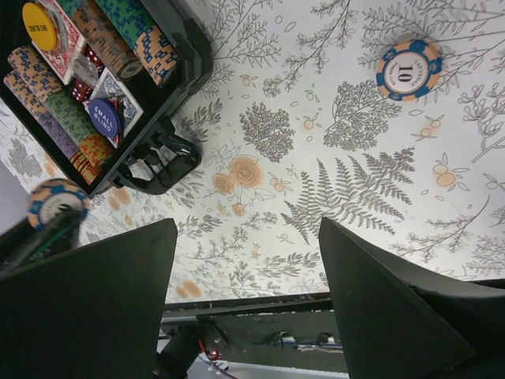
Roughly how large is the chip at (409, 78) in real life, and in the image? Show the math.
Real size ≈ 4.0 cm
Endpoints: (409, 41), (409, 100)
Apparent size = 100 - 41 = 59 px
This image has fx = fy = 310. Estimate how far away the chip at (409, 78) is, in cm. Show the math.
Distance from the camera = focal length · real size / apparent size = 310 · 4.0 / 59 = 21.0 cm
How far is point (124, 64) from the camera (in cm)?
30.2
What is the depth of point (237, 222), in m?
0.399
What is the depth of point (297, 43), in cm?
25.4
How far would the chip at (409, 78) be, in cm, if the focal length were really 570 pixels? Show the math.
Distance from the camera = focal length · real size / apparent size = 570 · 4.0 / 59 = 38.6 cm
